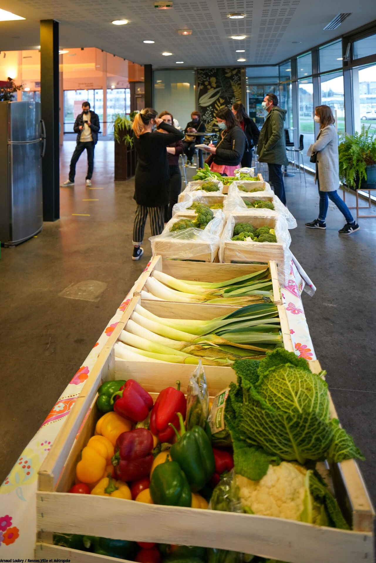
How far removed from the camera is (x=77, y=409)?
1.10 m

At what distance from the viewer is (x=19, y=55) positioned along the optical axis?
45.2 feet

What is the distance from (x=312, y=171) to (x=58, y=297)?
10.3 meters

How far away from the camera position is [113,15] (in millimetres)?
6738

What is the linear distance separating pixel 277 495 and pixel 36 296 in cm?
357

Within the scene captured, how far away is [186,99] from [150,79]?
2.49 meters

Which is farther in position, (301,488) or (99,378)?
(99,378)

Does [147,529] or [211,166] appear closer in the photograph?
[147,529]

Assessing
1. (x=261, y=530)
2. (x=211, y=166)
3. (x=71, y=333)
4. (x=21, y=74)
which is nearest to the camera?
(x=261, y=530)

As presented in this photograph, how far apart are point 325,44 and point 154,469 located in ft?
37.0

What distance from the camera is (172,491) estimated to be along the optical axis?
0.91m

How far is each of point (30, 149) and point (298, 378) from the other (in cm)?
562

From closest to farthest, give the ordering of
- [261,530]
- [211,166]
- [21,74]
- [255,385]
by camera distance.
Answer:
1. [261,530]
2. [255,385]
3. [211,166]
4. [21,74]

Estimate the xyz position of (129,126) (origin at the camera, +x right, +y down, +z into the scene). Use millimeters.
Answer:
(-1420, -3742, 10648)

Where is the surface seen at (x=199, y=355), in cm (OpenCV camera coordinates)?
(4, 25, 149)

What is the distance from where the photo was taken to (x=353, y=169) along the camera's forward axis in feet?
20.7

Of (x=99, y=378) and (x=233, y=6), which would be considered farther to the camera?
(x=233, y=6)

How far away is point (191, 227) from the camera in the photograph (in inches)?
105

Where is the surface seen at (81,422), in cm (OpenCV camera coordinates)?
(-27, 36, 113)

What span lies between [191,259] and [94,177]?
1001cm

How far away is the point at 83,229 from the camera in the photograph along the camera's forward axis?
652 cm

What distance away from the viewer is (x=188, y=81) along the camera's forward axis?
15.1 m

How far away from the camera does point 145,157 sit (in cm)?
438
